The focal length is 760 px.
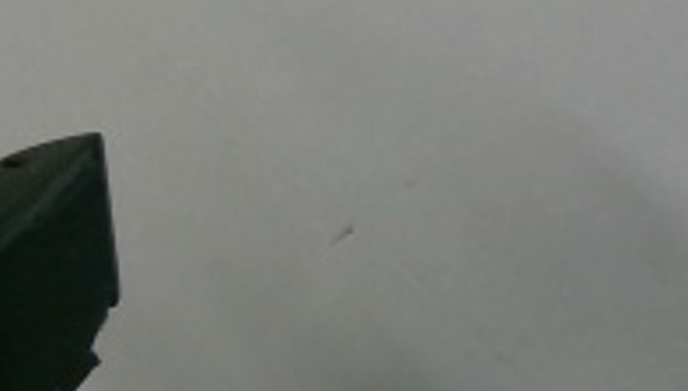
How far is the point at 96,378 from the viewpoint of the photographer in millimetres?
159

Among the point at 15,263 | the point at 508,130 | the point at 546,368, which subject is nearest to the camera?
the point at 15,263

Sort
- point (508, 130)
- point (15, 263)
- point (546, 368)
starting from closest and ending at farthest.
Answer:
point (15, 263) < point (546, 368) < point (508, 130)

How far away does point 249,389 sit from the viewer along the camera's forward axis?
0.514ft

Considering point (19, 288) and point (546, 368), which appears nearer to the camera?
point (19, 288)

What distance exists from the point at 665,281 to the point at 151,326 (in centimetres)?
10.9

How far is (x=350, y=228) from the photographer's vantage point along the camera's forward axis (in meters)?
0.169

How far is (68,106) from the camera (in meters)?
0.185

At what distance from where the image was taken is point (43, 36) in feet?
0.635

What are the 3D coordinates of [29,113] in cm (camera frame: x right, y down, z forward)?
(-7.5, -2.0, 18.5)

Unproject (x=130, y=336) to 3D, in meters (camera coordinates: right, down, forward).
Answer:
(-0.043, 0.029, 0.162)

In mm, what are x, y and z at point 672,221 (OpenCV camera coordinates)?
(74, 6, 167)

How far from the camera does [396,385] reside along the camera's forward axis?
156 mm

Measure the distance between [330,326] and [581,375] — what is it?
2.04 inches

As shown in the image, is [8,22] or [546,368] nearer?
[546,368]

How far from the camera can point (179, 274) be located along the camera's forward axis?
0.167 metres

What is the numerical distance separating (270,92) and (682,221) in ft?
0.328

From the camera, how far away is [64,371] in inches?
3.27

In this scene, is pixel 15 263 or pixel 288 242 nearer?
pixel 15 263

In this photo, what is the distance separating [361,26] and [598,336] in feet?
0.306

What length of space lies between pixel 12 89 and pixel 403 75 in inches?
3.75

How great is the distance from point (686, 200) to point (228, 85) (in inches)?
4.35

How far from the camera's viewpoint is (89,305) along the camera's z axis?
8.8 centimetres
